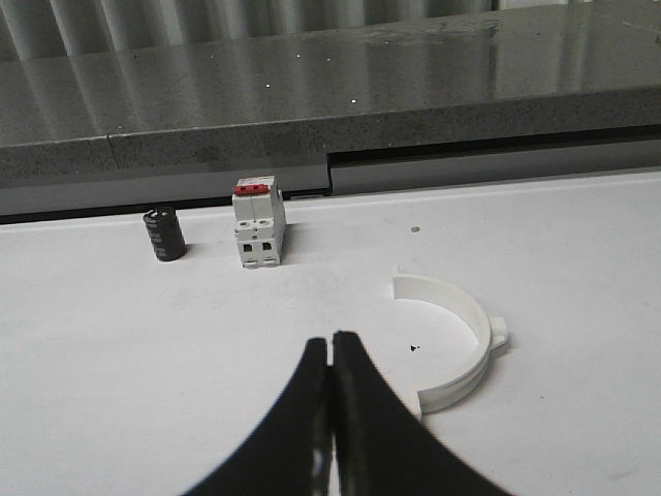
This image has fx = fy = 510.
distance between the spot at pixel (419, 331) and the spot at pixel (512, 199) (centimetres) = 23
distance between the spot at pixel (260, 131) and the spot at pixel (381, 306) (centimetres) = 24
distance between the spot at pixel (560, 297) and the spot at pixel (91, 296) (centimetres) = 40
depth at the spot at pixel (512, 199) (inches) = 21
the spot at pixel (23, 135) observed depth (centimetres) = 58
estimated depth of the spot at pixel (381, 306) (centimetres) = 41
